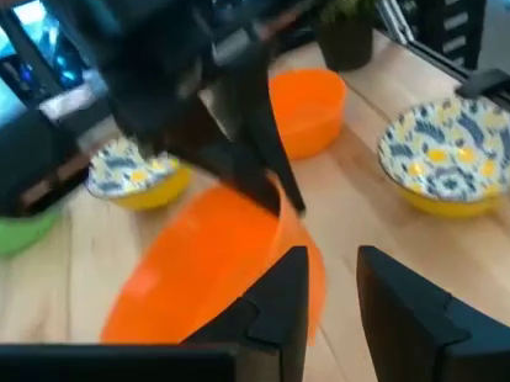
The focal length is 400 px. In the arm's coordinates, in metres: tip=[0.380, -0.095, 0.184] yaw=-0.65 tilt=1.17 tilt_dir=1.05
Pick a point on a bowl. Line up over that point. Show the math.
Bowl: at (197, 285)
Spot straight below the gripper: below the image
Error right in the image: about -0.096 m
Error up in the image: about 0.064 m
Image right, in the arm's axes = (cos(yaw), sin(yaw)) = (cos(-0.65), sin(-0.65)) = (0.796, -0.605)
Image up, in the arm's axes = (-sin(yaw), cos(yaw)) = (0.605, 0.796)
Move = error right * image right + error up * image up = -0.096 * (0.796, -0.605) + 0.064 * (0.605, 0.796) = (-0.038, 0.109) m
Target = tip + move = (0.380, -0.095) + (-0.038, 0.109) = (0.342, 0.014) m
Distance to move = sqrt((-0.038)^2 + 0.109^2) = 0.115 m
Lined up before the move (within 0.02 m)? 0.115 >= 0.02, so no
